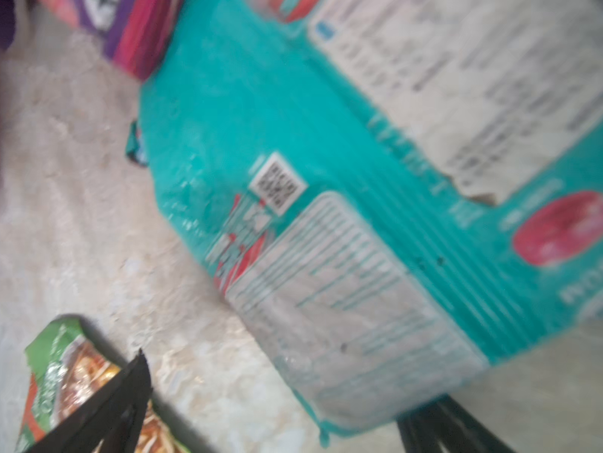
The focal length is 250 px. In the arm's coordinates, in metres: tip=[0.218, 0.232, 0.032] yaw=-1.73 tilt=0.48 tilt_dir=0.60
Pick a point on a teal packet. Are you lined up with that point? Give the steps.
Teal packet: pixel (399, 159)
Where the gripper would land: (282, 343)
Offset right in the image: about 0.038 m
Offset up in the image: about 0.068 m
Image right, in the arm's axes = (cos(yaw), sin(yaw)) = (cos(-1.73), sin(-1.73)) = (-0.159, -0.987)
Image up, in the arm's axes = (-sin(yaw), cos(yaw)) = (0.987, -0.159)
Move = offset right * image right + offset up * image up = 0.038 * (-0.159, -0.987) + 0.068 * (0.987, -0.159) = (0.061, -0.048) m
Goal = tip + move = (0.218, 0.232) + (0.061, -0.048) = (0.279, 0.184) m
Distance to move = sqrt(0.061^2 + (-0.048)^2) = 0.078 m
Lined up (within 0.02 m)? 0.078 >= 0.02, so no
